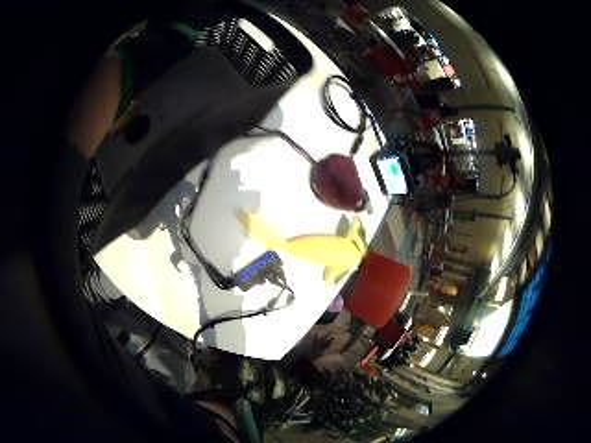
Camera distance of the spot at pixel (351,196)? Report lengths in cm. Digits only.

21.7

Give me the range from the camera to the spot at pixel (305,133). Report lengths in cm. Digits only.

24.0

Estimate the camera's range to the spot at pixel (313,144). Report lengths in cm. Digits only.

25.2

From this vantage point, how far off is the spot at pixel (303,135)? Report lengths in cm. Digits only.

23.9

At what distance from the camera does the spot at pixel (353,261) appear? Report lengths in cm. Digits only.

28.3

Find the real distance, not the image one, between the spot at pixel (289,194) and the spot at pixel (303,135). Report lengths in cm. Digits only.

11.6

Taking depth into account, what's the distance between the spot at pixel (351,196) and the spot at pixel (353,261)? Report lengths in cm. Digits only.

15.1

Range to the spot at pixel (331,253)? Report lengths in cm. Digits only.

26.3

